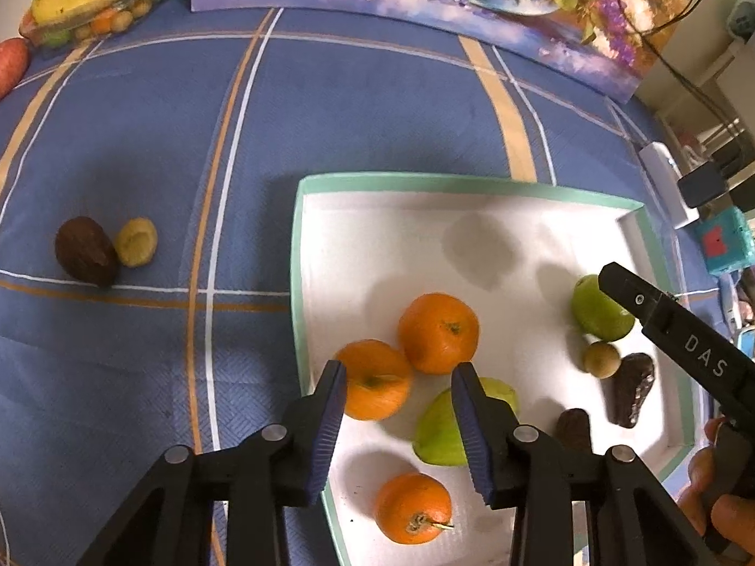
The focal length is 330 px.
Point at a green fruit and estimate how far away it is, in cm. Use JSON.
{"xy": [597, 314], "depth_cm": 18.1}
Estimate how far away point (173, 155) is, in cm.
16.2
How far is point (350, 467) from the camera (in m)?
0.140
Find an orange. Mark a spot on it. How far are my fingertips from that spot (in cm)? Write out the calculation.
Where the fingertips would meet: pixel (394, 368), depth: about 13.1 cm
Orange: pixel (379, 371), depth: about 13.2 cm
Ahead = object depth - fingertip depth = 13.2 - 13.1 = 0.1 cm
Right of the fingertips: about -0.6 cm
Down from the fingertips: about 0.2 cm
Total distance = sqrt(ahead^2 + right^2 + down^2) = sqrt(0.1^2 + (-0.6)^2 + 0.2^2) = 0.6 cm
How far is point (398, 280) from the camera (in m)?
0.178
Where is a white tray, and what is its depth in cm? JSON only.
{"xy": [376, 240], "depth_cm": 18.1}
